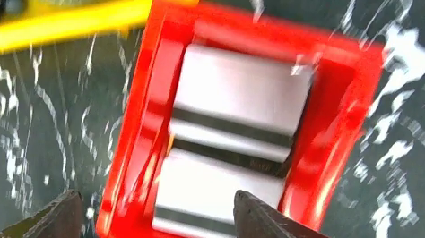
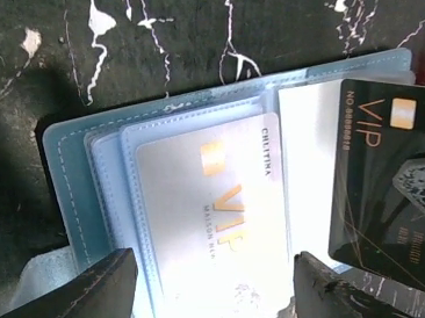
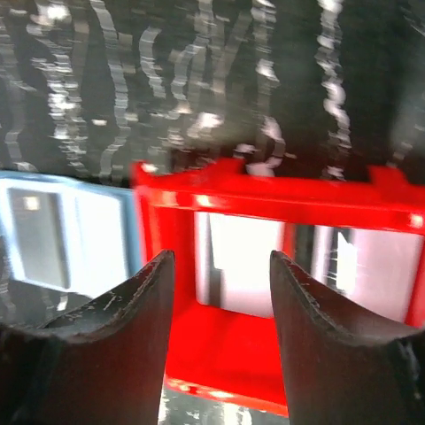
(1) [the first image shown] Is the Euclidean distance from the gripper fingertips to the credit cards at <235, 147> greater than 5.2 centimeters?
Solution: Yes
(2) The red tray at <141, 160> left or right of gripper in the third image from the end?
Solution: Left
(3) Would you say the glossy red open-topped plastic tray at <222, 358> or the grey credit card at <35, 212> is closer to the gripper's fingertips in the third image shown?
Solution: The glossy red open-topped plastic tray
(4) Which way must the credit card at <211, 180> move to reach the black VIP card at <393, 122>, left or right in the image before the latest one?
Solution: Right
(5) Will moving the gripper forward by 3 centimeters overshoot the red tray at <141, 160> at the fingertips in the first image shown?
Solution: No
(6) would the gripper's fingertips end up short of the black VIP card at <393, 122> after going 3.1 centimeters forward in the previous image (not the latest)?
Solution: Yes
